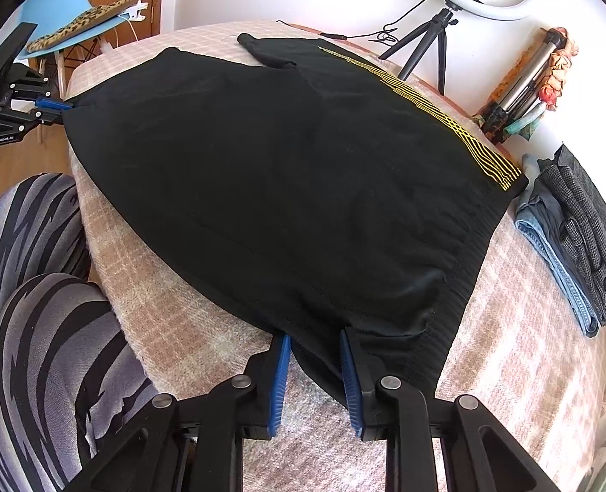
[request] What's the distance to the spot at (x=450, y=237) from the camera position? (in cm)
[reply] 17.5 cm.
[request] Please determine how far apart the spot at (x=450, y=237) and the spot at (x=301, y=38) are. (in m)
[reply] 0.493 m.
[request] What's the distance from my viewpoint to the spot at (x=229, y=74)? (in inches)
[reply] 9.3 in.
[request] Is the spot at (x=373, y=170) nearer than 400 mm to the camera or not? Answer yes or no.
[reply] Yes.
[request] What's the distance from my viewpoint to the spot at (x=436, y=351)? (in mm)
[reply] 127 mm.
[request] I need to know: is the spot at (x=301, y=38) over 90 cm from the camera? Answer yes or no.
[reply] No.
